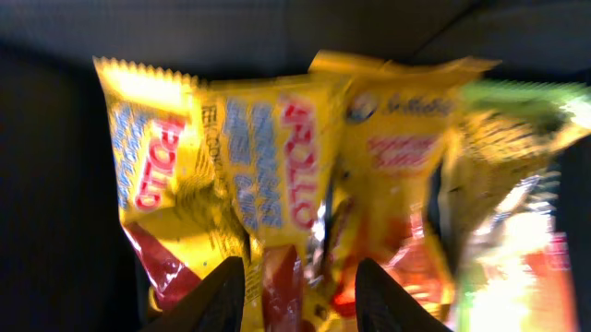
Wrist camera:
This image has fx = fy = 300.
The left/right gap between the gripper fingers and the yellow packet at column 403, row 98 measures 0.036 m right.
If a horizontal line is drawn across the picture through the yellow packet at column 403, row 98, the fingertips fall below it.
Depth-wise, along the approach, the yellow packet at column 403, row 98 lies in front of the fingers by 0.030 m.
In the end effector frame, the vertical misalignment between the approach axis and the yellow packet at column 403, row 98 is 0.049 m up.
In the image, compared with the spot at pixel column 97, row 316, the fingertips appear higher.
